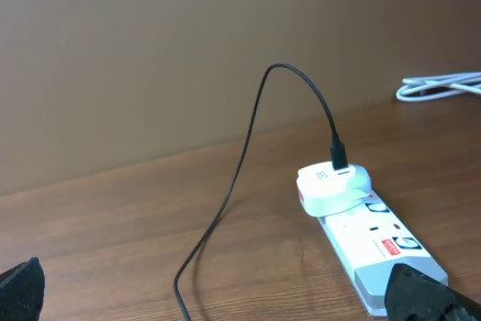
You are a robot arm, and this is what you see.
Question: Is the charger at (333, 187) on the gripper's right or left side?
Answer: For the charger at (333, 187), it's right.

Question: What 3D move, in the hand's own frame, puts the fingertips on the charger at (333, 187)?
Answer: You'd move 0.112 m to the right, 0.104 m down and 0.226 m forward.

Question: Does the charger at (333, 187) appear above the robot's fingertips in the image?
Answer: Yes.

